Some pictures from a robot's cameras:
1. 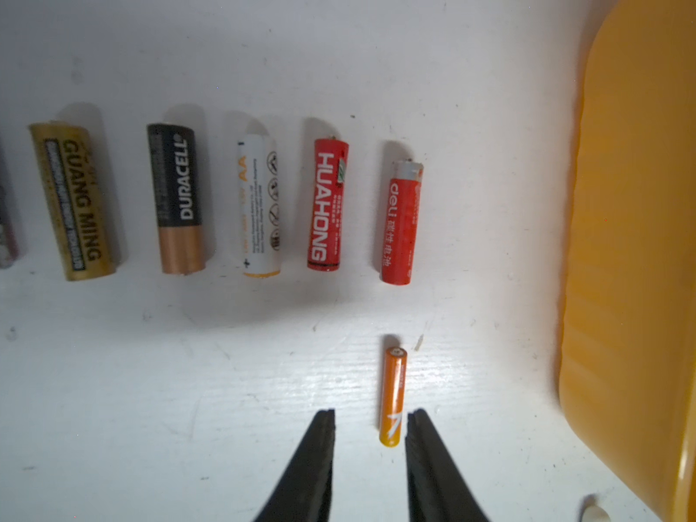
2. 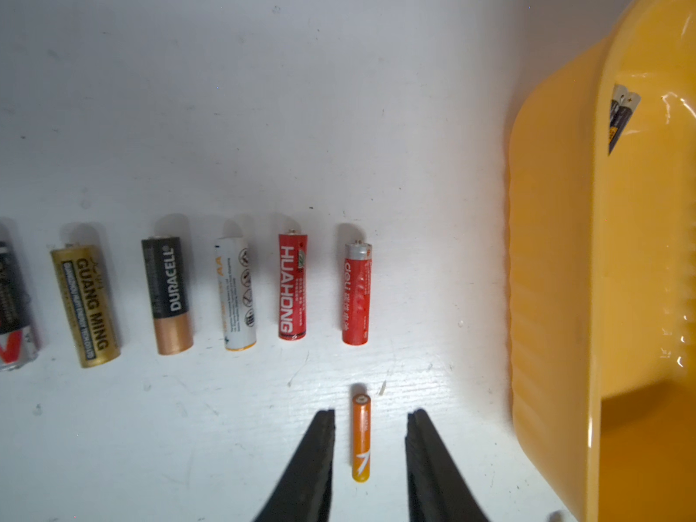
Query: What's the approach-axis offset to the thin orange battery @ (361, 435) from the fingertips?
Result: 0.036 meters.
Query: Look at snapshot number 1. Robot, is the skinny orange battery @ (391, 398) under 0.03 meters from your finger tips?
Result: No.
